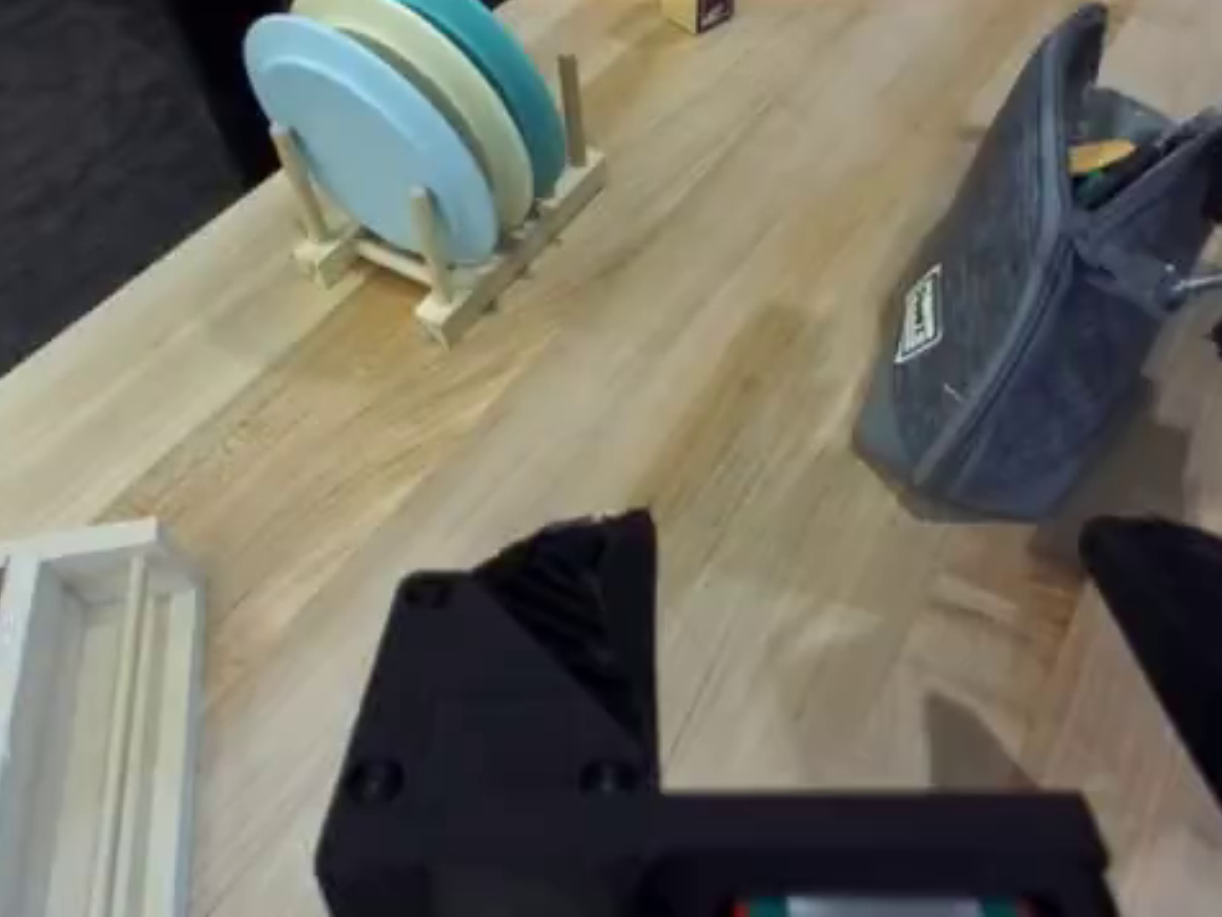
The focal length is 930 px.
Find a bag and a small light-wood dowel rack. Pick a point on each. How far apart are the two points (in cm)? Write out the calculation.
Bag: at (1035, 299), depth ≈ 29.5 cm
Small light-wood dowel rack: at (465, 286), depth ≈ 39.3 cm
Difference across the image ≈ 20.1 cm
Depth difference = 39.3 − 29.5 = 9.8 cm
Distance = √(difference across the image² + depth difference²) = √(20.1² + 9.8²) = 22.4 cm
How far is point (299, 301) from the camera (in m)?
0.408
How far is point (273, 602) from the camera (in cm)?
32.6
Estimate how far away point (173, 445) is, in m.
0.364
